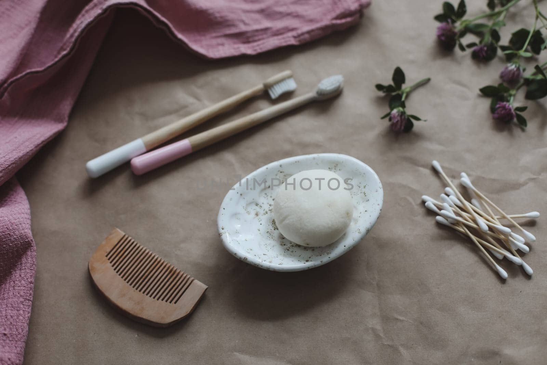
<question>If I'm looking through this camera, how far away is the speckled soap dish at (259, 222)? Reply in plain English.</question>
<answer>46.7 cm, roughly.</answer>
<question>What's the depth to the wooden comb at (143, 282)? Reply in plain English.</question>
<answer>Somewhere near 46.2 cm.</answer>
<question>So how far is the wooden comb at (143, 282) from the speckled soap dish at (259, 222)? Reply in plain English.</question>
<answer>Estimated: 9.6 cm.</answer>
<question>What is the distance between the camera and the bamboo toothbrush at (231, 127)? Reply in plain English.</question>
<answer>Somewhere near 51.8 cm.</answer>
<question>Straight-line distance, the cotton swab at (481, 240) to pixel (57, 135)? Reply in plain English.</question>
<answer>I get 34.9 cm.</answer>
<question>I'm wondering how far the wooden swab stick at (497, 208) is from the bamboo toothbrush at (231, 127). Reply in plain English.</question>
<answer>That's roughly 21.9 cm.</answer>
